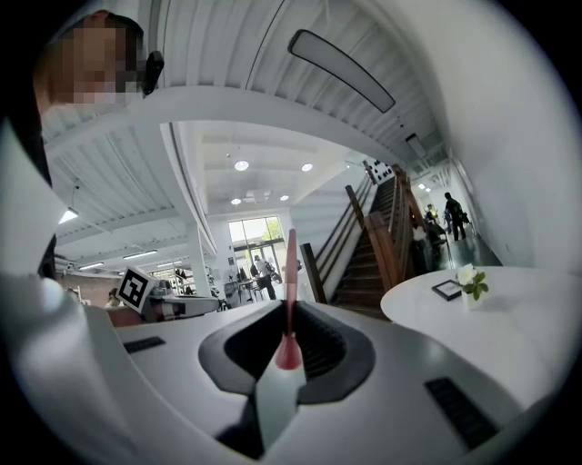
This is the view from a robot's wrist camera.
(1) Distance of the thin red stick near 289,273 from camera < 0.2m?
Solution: Yep
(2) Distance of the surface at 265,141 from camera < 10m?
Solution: Yep
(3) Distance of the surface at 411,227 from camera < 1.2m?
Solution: Nope
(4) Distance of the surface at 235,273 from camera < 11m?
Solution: Yep
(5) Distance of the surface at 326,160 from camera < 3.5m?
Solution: Nope
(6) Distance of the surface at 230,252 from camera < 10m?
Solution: Yep
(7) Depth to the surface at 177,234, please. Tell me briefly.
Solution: Close to 3.39m.
